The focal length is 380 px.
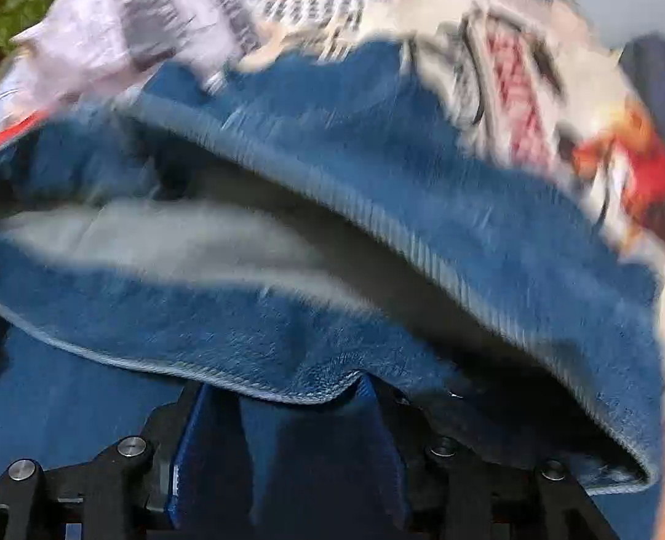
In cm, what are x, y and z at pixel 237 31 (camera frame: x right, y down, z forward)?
(-9.1, -25.2, 33.2)

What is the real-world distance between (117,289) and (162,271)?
0.023m

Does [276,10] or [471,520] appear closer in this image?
[471,520]

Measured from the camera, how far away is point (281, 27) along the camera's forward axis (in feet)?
1.101

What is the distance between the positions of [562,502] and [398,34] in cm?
33.6

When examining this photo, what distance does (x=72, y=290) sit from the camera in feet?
0.462

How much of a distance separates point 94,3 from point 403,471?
508 millimetres

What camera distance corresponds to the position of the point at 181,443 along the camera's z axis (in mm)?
74

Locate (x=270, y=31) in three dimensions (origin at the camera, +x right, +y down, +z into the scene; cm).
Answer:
(-5.6, -25.2, 33.7)

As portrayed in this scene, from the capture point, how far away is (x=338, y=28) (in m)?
0.310

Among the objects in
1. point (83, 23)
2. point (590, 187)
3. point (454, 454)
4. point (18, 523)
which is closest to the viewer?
point (18, 523)

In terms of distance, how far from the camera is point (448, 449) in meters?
0.075

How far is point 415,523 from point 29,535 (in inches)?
2.95

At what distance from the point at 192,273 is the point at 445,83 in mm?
239

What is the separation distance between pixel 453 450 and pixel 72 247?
17.8 cm

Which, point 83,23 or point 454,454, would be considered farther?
point 83,23

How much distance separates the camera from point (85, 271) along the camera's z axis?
0.145m

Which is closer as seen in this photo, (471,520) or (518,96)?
(471,520)

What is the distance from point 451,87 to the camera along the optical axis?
262 millimetres

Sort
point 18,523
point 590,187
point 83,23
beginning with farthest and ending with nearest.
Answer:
point 83,23 → point 590,187 → point 18,523

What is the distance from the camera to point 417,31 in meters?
0.276

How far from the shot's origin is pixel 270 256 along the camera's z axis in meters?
0.139

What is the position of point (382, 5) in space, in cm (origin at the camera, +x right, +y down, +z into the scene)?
(5.9, -26.4, 31.1)
